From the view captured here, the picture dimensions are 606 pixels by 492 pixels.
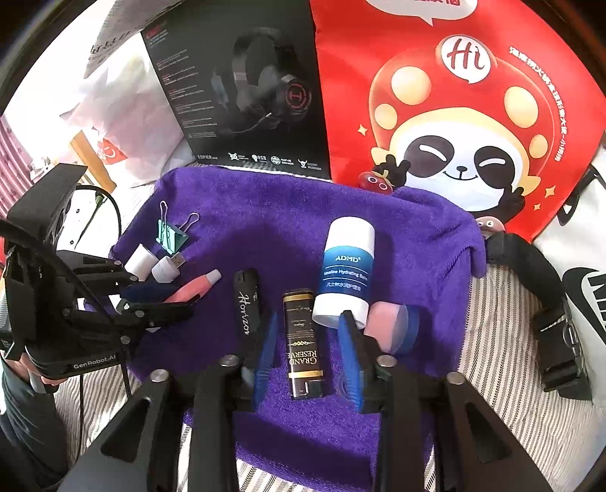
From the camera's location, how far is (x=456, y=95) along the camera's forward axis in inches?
3.96

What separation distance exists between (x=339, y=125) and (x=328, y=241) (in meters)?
0.097

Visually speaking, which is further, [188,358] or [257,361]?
[188,358]

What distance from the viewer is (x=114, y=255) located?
192 millimetres

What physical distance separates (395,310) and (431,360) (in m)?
0.044

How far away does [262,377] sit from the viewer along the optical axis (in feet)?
0.249

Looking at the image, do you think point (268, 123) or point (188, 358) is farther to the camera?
point (268, 123)

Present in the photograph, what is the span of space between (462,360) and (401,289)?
78mm

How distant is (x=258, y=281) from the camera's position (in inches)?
7.08

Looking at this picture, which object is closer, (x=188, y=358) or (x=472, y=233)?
(x=472, y=233)

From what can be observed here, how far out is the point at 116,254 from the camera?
194mm

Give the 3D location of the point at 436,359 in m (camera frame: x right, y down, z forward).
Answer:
(0.083, 0.066, 0.122)

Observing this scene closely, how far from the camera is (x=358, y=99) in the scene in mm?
139

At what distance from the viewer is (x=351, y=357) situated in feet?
0.280

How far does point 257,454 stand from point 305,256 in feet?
0.530

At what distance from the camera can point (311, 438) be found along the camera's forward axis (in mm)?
122

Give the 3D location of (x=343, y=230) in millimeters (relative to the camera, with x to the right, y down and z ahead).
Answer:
(25, -19, 161)

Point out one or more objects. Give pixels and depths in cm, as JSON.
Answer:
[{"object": "blue-and-white balm stick", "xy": [347, 268], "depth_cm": 14.6}, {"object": "black-and-gold lighter", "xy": [303, 340], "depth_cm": 15.0}]
